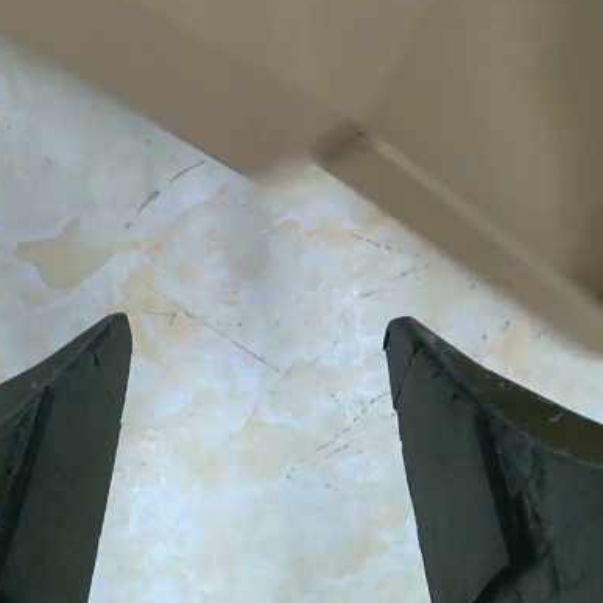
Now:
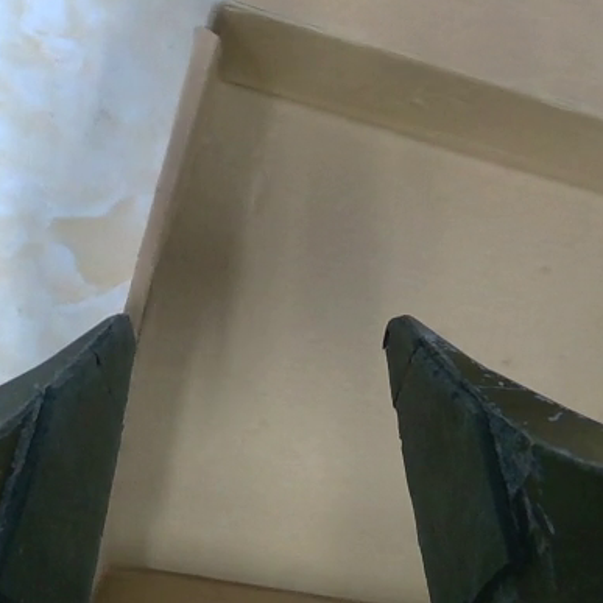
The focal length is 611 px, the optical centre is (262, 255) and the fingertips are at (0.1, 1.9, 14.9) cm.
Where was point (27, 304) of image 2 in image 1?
[6, 312]
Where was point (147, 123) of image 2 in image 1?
[81, 165]
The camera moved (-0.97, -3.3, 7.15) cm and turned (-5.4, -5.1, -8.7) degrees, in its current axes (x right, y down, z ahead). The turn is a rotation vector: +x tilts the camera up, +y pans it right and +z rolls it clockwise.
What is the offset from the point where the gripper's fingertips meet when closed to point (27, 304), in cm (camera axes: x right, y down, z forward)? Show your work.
In image 1: (6, 312)
Lens distortion: small
With the camera's turn undone = (6, 312) rotated by (5.4, 5.1, 8.7) degrees = (67, 220)
Parallax in y = 220 - 304 = -84 px
Pixels from centre = 220 - 255 = -35 px
Depth = (focal length × move down - pixels from centre × move ahead) / parallax = (611 × (-3.3) - (-35) × 7.15) / (-84) = (-2016.3 - (-250.25)) / (-84) = -1766.05 / (-84) = 21.0 cm
Right of the camera = (x - centre x) × depth / focal length = (27 - 262) × 21.0 / 611 = -8.1 cm
Down from the camera = (y - centre y) × depth / focal length = (304 - 255) × 21.0 / 611 = 1.7 cm
Offset = (right, down, depth) - fingertips = (-8.1, 1.7, 21.0) - (0.1, 1.9, 14.9) = (-8.2, -0.2, 6.1) cm
Would closing now pinch that exact spot? no
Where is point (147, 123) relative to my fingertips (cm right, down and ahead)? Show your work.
In image 1: (81, 165)
Lens distortion: small
With the camera's turn undone = (81, 165) rotated by (5.4, 5.1, 8.7) degrees = (155, 85)
Parallax in y = 85 - 123 = -38 px
Pixels from centre = 85 - 255 = -170 px
Depth = (focal length × move down - pixels from centre × move ahead) / parallax = (611 × (-3.3) - (-170) × 7.15) / (-38) = (-2016.3 - (-1215.5)) / (-38) = -800.8 / (-38) = 21.1 cm
Right of the camera = (x - centre x) × depth / focal length = (147 - 262) × 21.1 / 611 = -4.0 cm
Down from the camera = (y - centre y) × depth / focal length = (123 - 255) × 21.1 / 611 = -4.6 cm
Offset = (right, down, depth) - fingertips = (-4.0, -4.6, 21.1) - (0.1, 1.9, 14.9) = (-4.1, -6.5, 6.2) cm
Would closing now pinch that exact spot? no
